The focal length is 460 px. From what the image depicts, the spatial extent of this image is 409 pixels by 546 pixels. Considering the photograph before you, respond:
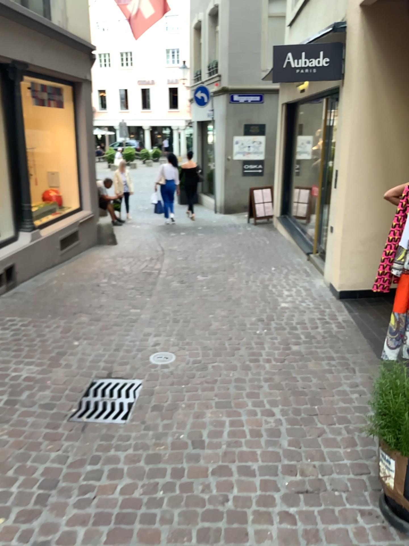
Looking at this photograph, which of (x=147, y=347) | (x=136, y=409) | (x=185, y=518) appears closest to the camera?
(x=185, y=518)

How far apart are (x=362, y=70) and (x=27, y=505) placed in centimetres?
439

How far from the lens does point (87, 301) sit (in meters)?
4.95

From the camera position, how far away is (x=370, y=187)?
15.2ft

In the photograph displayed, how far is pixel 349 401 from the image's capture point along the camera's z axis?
2.94 meters

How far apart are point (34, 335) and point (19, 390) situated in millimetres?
957

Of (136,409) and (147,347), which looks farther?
(147,347)

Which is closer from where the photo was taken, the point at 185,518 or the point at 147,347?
the point at 185,518

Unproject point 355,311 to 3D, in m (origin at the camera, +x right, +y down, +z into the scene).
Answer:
(1.52, 0.44, 4.61)

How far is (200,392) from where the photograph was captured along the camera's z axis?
122 inches

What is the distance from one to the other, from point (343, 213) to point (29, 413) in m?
3.45

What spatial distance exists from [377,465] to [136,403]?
4.99 feet

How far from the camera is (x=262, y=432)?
2.63 m

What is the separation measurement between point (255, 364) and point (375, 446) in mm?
1342

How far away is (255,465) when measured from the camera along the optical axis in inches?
92.7

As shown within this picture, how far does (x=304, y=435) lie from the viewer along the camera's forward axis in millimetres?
2600

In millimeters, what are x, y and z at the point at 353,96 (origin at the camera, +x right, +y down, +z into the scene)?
(1448, -1649, 4441)

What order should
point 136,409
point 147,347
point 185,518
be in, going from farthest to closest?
point 147,347
point 136,409
point 185,518

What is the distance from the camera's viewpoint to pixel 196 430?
8.75ft

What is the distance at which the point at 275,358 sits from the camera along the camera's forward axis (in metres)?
3.58

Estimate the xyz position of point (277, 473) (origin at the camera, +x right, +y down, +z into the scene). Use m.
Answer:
(0.36, 1.03, 2.29)

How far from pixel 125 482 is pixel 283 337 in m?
2.08
